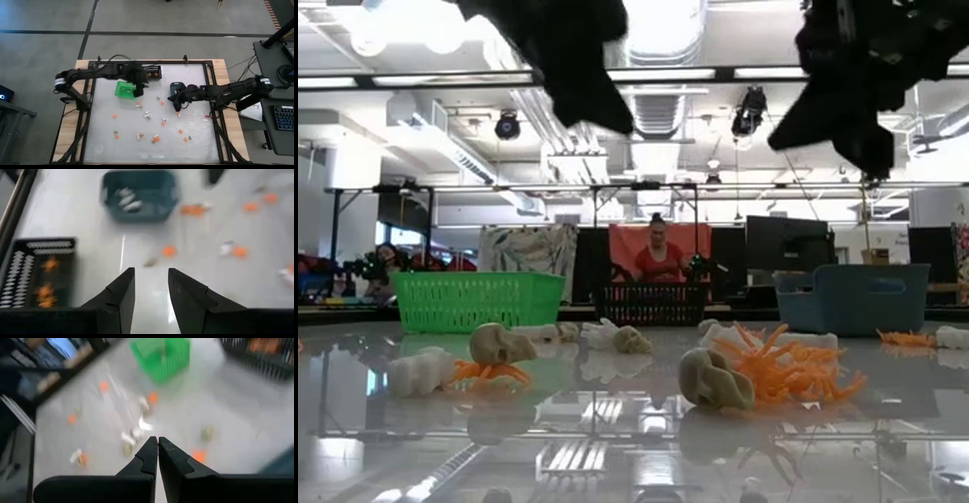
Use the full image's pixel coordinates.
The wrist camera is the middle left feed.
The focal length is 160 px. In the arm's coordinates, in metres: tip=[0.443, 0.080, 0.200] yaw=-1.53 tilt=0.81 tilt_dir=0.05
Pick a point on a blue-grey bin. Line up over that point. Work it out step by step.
Blue-grey bin: pixel (139, 194)
Going straight down, the gripper lands at: (145, 306)
Gap right in the picture ≈ -0.010 m
Gap up in the picture ≈ 0.247 m
Picture right, in the arm's axes = (cos(yaw), sin(yaw)) = (cos(-1.53), sin(-1.53)) = (0.041, -0.999)
Picture up, in the arm's axes = (-sin(yaw), cos(yaw)) = (0.999, 0.041)
Move = gap right × picture right + gap up × picture up = -0.010 × (0.041, -0.999) + 0.247 × (0.999, 0.041) = (0.246, 0.020) m
Goal = tip + move = (0.443, 0.080) + (0.246, 0.020) = (0.689, 0.100) m
Distance to move = √(0.246² + 0.020²) = 0.247 m
Already lined up (within 0.02 m)? 0.247 ≥ 0.02, so no
